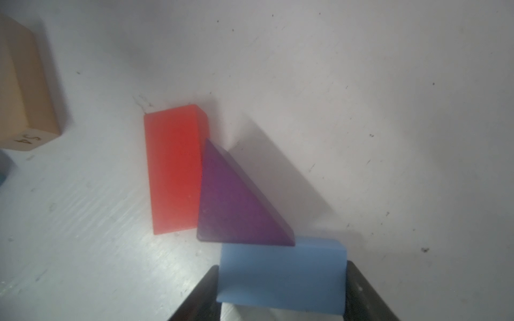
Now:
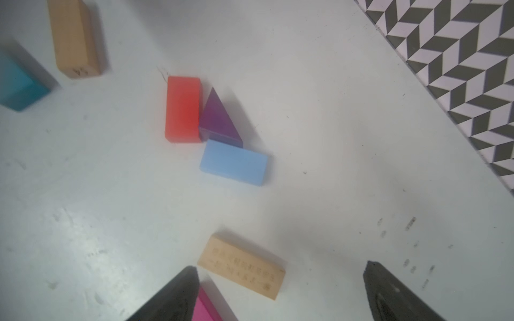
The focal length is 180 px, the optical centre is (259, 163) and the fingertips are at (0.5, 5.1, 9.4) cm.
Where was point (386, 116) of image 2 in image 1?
out of view
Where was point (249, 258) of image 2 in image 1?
out of view
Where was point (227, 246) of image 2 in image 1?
out of view
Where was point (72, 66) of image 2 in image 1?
[10, 137]
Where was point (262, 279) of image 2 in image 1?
out of view
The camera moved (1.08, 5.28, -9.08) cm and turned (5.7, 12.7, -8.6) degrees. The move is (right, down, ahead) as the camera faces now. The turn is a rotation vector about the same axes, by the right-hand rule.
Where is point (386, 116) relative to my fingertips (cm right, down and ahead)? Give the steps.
In image 1: out of view, so can't triangulate
Estimated depth ≈ 24.4 cm
Right of the camera ≈ 17.2 cm
Down from the camera ≈ -5.9 cm
From the fingertips = (right, down, depth) − fingertips = (17.2, -5.9, 24.4) − (0.5, 5.1, 9.4) = (16.7, -11.0, 15.0) cm
Between the fingers? no
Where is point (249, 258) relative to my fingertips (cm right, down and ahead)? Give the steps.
In image 1: out of view, so can't triangulate
Estimated depth ≈ 15.6 cm
Right of the camera ≈ -0.8 cm
Down from the camera ≈ 7.7 cm
From the fingertips = (right, down, depth) − fingertips = (-0.8, 7.7, 15.6) − (0.5, 5.1, 9.4) = (-1.3, 2.6, 6.2) cm
Between the fingers? no
